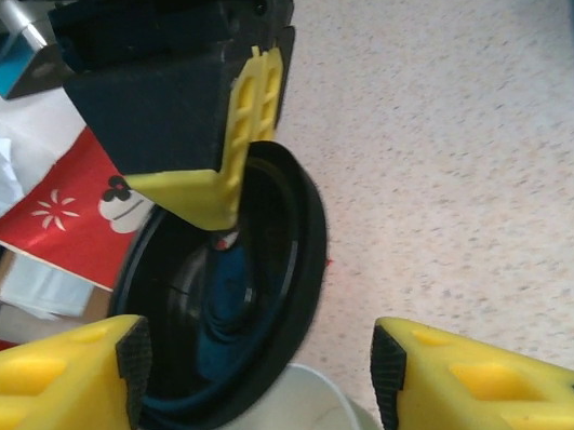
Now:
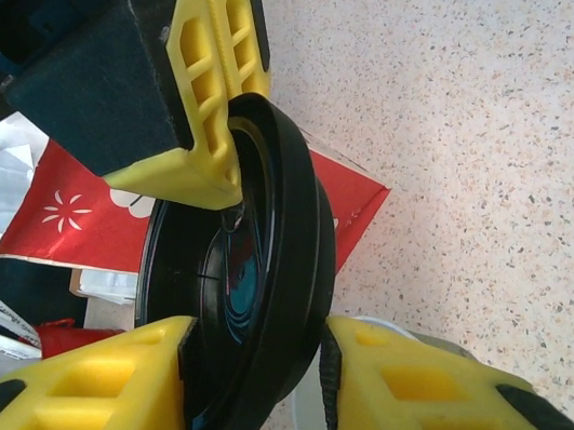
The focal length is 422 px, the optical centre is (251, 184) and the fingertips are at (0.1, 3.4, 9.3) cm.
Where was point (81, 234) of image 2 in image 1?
[63, 235]
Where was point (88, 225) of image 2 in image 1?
[71, 228]
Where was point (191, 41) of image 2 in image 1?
[244, 92]
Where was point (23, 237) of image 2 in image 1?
[9, 224]
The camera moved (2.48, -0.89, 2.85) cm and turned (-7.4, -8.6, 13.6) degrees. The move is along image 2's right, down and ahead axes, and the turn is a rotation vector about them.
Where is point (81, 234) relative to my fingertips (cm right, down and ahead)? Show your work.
In image 1: (63, 235)
Lens distortion: small
Corrected for the turn = (63, 235) rotated by (7.4, 8.6, -13.6) degrees = (146, 212)
Parallax in x = 146 - 81 = 65 px
Pixels from centre = 146 - 251 = -105 px
Depth = (focal length * move right - pixels from centre * move ahead) / parallax = (422 * 2.48 - (-105) * 2.85) / 65 = (1046.56 - (-299.25)) / 65 = 1345.81 / 65 = 20.7 cm
Right of the camera = (x - centre x) * depth / focal length = (81 - 251) * 20.7 / 422 = -8.3 cm
Down from the camera = (y - centre y) * depth / focal length = (234 - 184) * 20.7 / 422 = 2.5 cm
From the fingertips = (right, down, depth) - fingertips = (-8.3, 2.5, 20.7) - (0.1, 3.4, 9.3) = (-8.4, -0.9, 11.4) cm
Between the fingers? no
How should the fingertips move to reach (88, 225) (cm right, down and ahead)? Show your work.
In image 1: (71, 228)
Lens distortion: small
Corrected for the turn = (71, 228) rotated by (7.4, 8.6, -13.6) degrees = (151, 204)
Parallax in x = 151 - 88 = 63 px
Pixels from centre = 151 - 251 = -100 px
Depth = (focal length * move right - pixels from centre * move ahead) / parallax = (422 * 2.48 - (-100) * 2.85) / 63 = (1046.56 - (-285)) / 63 = 1331.56 / 63 = 21.1 cm
Right of the camera = (x - centre x) * depth / focal length = (88 - 251) * 21.1 / 422 = -8.2 cm
Down from the camera = (y - centre y) * depth / focal length = (225 - 184) * 21.1 / 422 = 2.1 cm
From the fingertips = (right, down, depth) - fingertips = (-8.2, 2.1, 21.1) - (0.1, 3.4, 9.3) = (-8.3, -1.3, 11.8) cm
Between the fingers? no
